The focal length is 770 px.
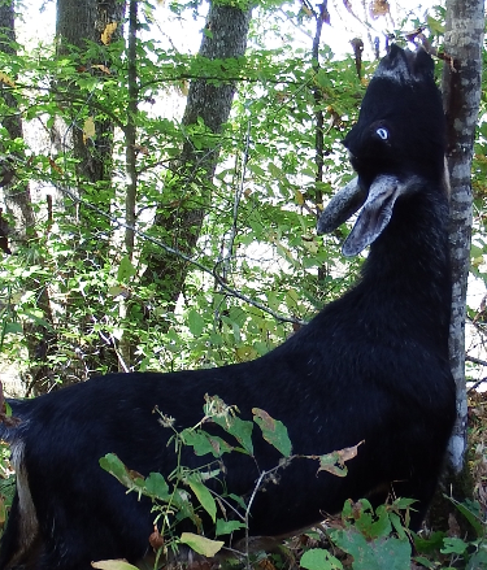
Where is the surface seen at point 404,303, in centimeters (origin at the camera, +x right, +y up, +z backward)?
(65, -7, -310)

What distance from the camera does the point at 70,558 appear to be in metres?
2.63

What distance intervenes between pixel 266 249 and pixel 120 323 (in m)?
1.79

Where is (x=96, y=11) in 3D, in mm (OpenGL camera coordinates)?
(-1855, 3446, -9817)

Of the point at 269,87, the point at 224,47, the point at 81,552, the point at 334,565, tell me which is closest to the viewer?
the point at 334,565

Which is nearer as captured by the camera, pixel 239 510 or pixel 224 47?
pixel 239 510

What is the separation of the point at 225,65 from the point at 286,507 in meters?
5.39

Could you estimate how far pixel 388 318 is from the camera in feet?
10.0

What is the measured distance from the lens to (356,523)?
2067 mm

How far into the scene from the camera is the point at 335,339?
307 cm

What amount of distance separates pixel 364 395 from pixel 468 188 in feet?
3.96

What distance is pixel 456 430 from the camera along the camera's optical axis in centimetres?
353

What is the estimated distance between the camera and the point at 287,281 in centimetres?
558

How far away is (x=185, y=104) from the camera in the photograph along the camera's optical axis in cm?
1073

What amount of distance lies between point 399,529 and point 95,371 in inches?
220

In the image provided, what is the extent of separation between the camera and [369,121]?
132 inches

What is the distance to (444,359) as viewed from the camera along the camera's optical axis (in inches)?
121

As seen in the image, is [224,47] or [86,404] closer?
[86,404]

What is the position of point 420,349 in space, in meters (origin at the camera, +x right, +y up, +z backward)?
(0.69, -0.25, -3.00)

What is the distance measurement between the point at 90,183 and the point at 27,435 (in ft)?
18.5

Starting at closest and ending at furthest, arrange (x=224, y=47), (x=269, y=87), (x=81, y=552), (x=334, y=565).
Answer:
(x=334, y=565), (x=81, y=552), (x=269, y=87), (x=224, y=47)

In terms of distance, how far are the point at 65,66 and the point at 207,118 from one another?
2.51 metres

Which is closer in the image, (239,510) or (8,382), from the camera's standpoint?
(239,510)
